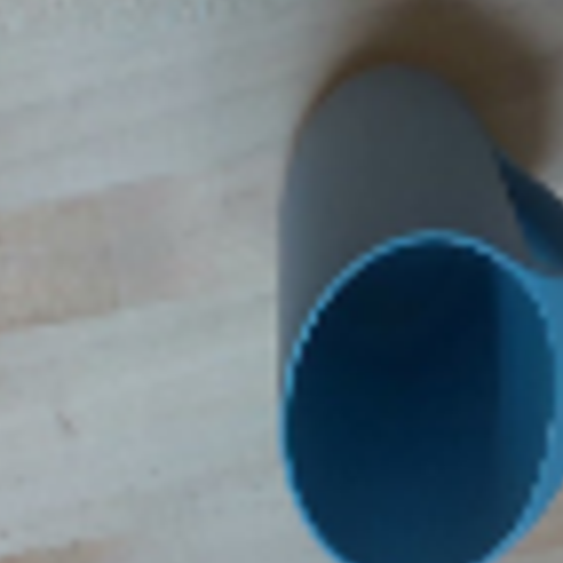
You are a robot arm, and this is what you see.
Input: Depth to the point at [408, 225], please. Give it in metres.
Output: about 0.240 metres
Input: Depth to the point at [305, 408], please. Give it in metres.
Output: about 0.277 metres
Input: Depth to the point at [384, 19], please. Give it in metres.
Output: about 0.318 metres
